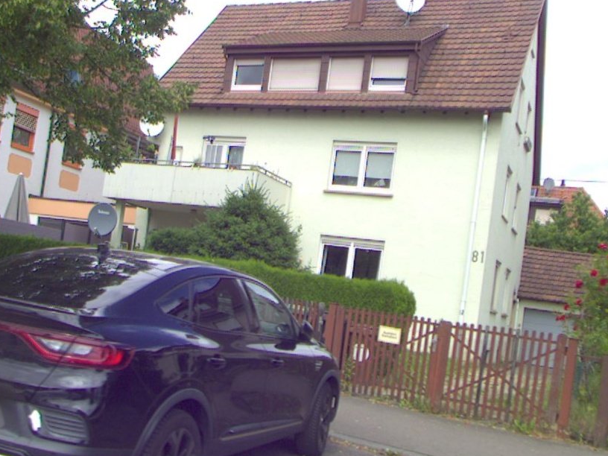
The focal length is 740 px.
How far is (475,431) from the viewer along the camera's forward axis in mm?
8808

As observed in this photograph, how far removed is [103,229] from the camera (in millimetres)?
21815

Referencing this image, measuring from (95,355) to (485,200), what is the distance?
17913 mm

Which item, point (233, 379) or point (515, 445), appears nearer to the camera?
point (233, 379)

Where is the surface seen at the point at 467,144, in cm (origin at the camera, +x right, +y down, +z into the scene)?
(447, -220, 2092)

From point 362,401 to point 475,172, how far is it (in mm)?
12098

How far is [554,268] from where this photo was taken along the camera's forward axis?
29637 millimetres

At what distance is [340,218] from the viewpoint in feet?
72.3

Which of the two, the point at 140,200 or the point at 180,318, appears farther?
the point at 140,200

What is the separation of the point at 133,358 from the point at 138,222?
2135 centimetres

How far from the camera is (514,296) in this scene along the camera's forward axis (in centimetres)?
2704

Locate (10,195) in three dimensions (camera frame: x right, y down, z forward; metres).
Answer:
(-10.81, -1.17, 26.36)

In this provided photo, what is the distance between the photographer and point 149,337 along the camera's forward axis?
3926mm

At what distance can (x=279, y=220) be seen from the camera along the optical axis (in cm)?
1898

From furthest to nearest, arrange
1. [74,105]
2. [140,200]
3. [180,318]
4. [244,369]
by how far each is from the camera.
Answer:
1. [140,200]
2. [74,105]
3. [244,369]
4. [180,318]

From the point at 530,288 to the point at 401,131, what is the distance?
10223mm

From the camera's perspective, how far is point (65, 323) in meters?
3.66

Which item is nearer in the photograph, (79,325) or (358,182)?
(79,325)

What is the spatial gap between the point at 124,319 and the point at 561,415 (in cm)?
663

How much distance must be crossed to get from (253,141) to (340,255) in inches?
180

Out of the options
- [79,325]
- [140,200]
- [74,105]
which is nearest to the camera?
[79,325]

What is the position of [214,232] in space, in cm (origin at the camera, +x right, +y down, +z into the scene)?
(-230, 13, 1858)

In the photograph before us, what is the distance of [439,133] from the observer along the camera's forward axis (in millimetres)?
21268
